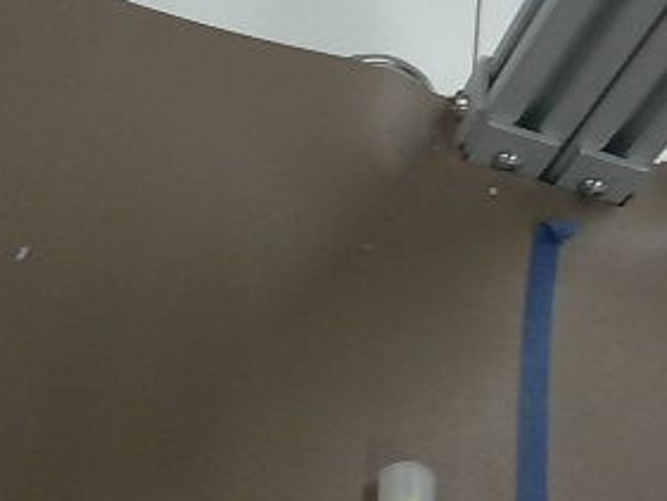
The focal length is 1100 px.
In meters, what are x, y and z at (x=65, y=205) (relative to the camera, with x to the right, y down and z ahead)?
(-0.081, -0.014, 0.335)

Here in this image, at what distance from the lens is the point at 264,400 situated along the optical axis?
320mm

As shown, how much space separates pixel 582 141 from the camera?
1.208 feet

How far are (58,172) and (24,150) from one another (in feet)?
0.041

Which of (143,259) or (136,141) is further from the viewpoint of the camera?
(136,141)

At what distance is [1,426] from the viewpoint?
11.63 inches

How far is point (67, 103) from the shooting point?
35.4 centimetres

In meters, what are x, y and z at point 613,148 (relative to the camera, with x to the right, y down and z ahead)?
(0.096, -0.035, 0.372)

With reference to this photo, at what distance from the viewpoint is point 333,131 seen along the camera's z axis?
0.379 metres

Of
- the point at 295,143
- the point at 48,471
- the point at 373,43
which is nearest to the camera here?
the point at 48,471

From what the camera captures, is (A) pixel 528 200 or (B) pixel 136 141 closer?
(B) pixel 136 141

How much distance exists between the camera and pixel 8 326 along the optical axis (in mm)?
310

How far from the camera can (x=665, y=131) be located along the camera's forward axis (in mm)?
362

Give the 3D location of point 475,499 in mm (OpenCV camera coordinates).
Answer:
(41, 72, 323)

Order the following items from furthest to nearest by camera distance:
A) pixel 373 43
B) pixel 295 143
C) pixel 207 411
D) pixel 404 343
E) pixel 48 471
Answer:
pixel 373 43
pixel 295 143
pixel 404 343
pixel 207 411
pixel 48 471

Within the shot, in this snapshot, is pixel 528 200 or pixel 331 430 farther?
pixel 528 200

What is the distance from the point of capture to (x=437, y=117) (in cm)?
39.2

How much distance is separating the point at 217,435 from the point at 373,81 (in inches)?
5.80

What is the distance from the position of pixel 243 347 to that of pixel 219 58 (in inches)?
4.37

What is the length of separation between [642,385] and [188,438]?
15.0 cm

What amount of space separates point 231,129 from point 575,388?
141 mm

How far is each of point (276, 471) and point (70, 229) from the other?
9.5 centimetres

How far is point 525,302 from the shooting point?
364 millimetres
